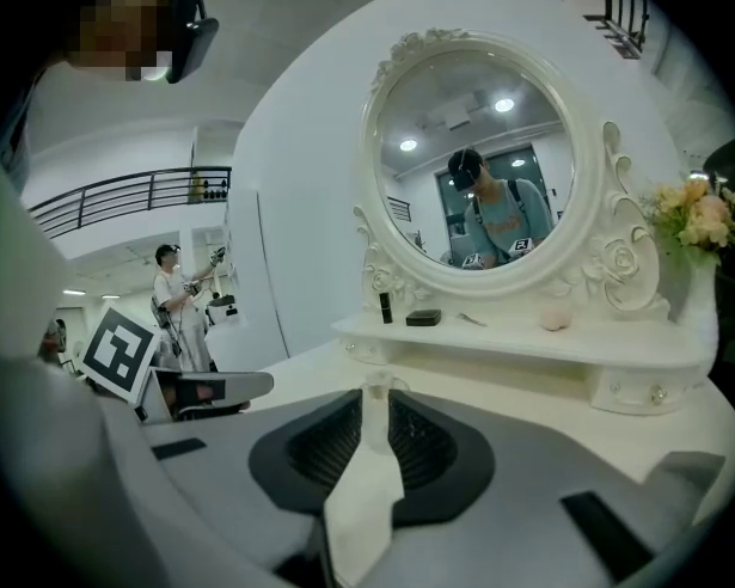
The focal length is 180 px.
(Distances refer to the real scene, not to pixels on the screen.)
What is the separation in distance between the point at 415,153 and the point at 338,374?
0.577m

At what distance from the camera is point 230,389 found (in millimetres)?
133

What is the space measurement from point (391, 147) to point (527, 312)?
1.672ft

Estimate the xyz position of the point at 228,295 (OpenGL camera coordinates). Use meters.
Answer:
(-1.950, -0.015, -2.193)

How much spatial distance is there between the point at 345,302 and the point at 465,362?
18.58 inches

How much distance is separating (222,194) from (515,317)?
14.906 feet

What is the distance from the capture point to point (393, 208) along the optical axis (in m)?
0.458

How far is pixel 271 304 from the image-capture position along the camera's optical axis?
1.430 meters

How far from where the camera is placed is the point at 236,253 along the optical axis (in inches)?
48.88

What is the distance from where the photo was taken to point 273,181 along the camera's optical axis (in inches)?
40.67

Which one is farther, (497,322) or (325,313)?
(325,313)

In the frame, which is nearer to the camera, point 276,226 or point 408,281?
point 408,281

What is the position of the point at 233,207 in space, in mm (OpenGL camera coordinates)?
(-1093, 715, -1211)

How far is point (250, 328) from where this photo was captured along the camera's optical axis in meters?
1.327

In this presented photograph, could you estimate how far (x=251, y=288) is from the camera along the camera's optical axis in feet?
4.350

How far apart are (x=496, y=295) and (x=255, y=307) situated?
1.570 m

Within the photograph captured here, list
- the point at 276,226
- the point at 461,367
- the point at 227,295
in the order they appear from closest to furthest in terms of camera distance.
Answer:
the point at 461,367 < the point at 276,226 < the point at 227,295

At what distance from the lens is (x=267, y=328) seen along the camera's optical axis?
1.413 metres

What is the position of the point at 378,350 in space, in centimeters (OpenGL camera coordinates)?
(2.4, -12.8, -39.6)

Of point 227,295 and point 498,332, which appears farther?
point 227,295

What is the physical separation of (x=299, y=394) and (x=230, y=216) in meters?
1.546

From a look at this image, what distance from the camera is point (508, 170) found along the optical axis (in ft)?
0.861

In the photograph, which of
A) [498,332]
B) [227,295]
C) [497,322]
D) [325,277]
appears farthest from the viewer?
[227,295]
